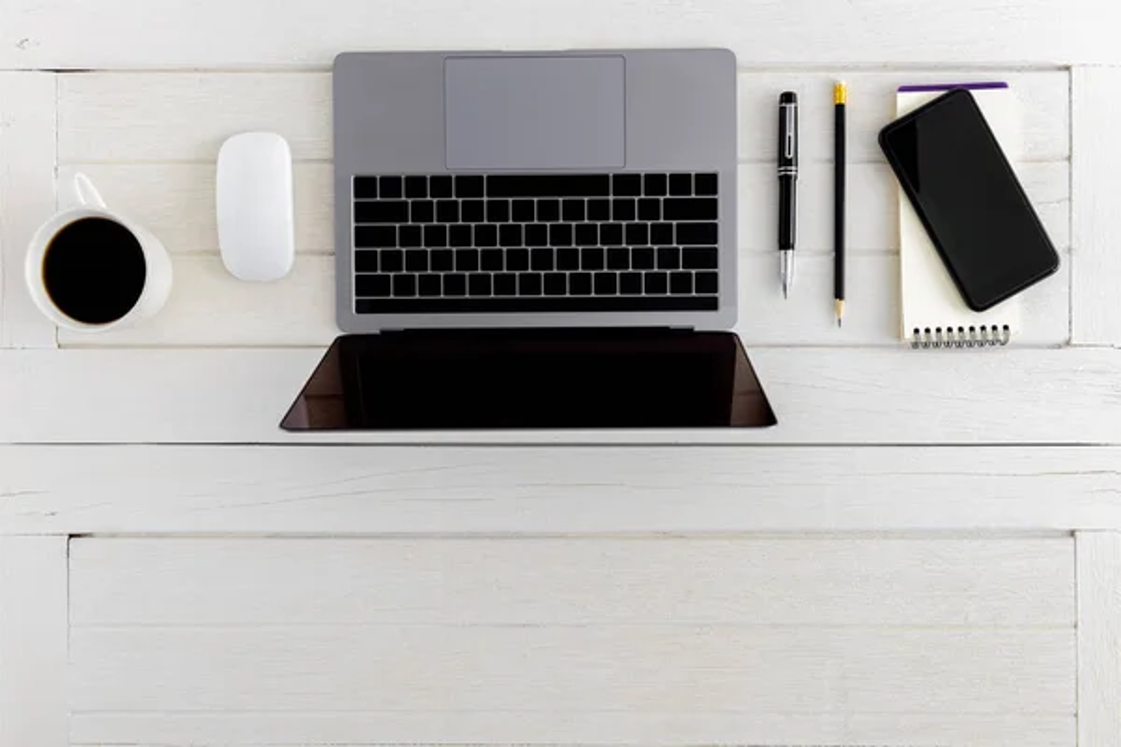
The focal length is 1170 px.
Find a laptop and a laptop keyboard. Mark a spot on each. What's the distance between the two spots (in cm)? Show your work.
Laptop: at (533, 245), depth ≈ 88.0 cm
Laptop keyboard: at (537, 243), depth ≈ 88.0 cm
Offset in the image plane ≈ 0.3 cm
Depth offset = 88.0 − 88.0 = 0.0 cm
Total distance = √(offset in the image plane² + depth offset²) = √(0.3² + 0.0²) = 0.3 cm
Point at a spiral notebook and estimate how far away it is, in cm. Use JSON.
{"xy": [925, 262], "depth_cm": 89.6}
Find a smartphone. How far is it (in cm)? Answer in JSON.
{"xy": [968, 200], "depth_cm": 88.6}
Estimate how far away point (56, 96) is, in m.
0.912
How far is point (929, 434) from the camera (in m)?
0.903
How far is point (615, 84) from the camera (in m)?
0.889
